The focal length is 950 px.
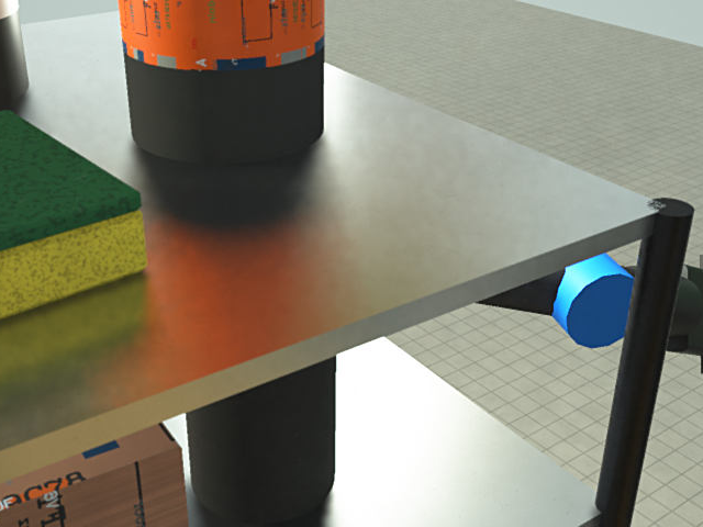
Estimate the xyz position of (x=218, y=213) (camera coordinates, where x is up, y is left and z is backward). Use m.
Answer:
(0.019, 0.050, -0.355)

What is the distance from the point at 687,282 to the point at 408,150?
528 mm

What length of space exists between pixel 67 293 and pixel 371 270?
0.098 metres

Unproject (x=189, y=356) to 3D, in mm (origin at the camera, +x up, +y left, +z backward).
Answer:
(-26, 46, -270)

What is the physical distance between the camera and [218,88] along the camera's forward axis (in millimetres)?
383

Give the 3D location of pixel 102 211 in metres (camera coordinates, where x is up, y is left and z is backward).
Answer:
(0.016, 0.077, -0.294)

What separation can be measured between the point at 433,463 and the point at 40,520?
0.648ft

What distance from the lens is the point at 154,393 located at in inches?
10.00

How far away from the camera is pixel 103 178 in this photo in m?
0.311

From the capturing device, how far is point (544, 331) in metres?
2.526

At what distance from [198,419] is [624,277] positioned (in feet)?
1.436

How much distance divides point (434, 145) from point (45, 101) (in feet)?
0.642

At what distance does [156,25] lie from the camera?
377 millimetres

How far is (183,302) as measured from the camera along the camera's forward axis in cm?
29.7

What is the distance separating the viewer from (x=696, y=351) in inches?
34.88

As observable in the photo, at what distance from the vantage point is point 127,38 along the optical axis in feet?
1.291

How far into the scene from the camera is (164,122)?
0.396m
